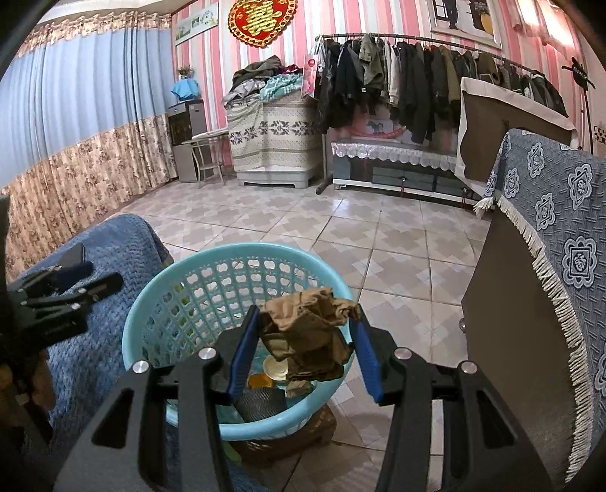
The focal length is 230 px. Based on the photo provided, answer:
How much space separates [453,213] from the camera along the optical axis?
150.3cm

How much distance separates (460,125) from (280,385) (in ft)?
5.460

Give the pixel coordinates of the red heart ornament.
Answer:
(261, 21)

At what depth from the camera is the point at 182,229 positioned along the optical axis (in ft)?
4.986

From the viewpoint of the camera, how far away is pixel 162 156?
7.979 ft

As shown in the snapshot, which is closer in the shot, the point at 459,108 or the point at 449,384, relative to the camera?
the point at 449,384

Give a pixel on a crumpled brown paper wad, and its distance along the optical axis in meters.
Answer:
(306, 336), 0.108 meters

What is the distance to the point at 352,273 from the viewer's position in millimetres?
1030

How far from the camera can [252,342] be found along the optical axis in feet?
0.309

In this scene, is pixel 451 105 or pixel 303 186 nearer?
pixel 451 105

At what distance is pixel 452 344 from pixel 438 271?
424 mm

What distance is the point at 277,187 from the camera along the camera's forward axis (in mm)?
2081

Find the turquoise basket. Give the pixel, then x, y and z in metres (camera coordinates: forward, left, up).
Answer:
[151, 314], at (0.234, 0.187, -0.081)

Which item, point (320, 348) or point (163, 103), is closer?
point (320, 348)

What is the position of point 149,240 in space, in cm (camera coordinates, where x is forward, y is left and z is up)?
(44.5, 35.0, 1.9)

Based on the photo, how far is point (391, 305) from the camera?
0.852 metres

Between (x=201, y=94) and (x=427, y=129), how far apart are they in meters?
2.563

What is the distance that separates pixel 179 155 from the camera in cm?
247.1

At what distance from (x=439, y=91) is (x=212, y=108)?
96.01 inches

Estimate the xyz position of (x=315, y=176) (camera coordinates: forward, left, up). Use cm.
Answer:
(209.4, -11.2, 67.0)
